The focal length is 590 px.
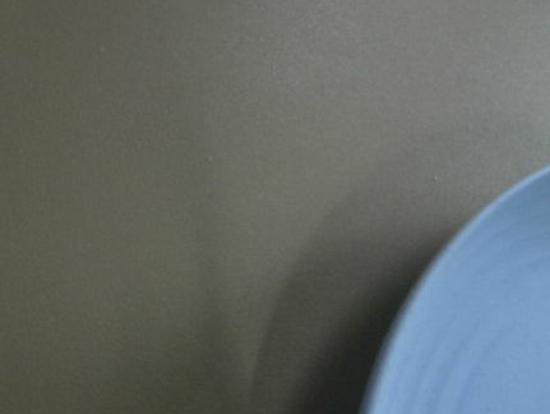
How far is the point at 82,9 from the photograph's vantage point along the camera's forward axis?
16.8 cm

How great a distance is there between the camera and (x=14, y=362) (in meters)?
0.15

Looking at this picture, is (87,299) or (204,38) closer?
(87,299)

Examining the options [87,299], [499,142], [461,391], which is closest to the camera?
[87,299]

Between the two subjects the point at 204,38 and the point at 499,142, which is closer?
the point at 204,38

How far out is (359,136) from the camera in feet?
0.63

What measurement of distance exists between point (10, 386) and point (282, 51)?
121mm

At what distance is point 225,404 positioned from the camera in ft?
0.53

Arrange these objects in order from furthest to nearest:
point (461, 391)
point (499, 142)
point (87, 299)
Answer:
point (499, 142)
point (461, 391)
point (87, 299)

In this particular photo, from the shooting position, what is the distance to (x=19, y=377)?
146mm

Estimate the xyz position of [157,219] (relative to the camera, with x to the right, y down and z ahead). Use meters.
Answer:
(-0.032, 0.003, 0.165)

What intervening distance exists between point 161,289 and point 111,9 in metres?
0.08

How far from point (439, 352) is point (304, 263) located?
0.05m

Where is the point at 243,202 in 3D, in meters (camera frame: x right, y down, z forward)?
(-0.009, -0.001, 0.174)

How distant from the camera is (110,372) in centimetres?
15.4

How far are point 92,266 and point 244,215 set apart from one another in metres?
0.04

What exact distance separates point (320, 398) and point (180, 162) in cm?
8.0

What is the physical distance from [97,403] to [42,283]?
34mm

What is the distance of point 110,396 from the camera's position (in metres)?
0.15

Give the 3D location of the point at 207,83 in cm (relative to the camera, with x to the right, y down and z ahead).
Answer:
(-2.0, -3.6, 17.6)

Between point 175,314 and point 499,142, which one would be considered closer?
point 175,314

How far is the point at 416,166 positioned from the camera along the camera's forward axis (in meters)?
0.20

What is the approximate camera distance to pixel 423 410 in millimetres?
171
